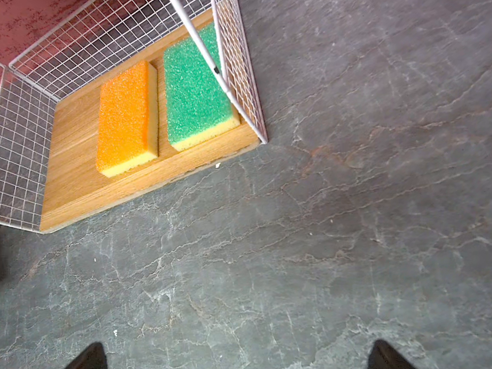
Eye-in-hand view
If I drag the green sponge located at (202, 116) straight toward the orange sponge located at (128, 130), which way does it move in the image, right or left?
left
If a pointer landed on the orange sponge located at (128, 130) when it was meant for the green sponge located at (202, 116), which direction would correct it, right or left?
right
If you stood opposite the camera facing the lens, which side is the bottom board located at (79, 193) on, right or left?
right
